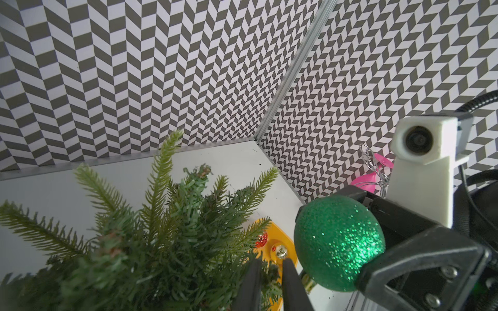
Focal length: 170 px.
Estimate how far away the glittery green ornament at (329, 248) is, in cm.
10.2
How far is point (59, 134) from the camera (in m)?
0.37
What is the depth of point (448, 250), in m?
0.10
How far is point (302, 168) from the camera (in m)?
0.79
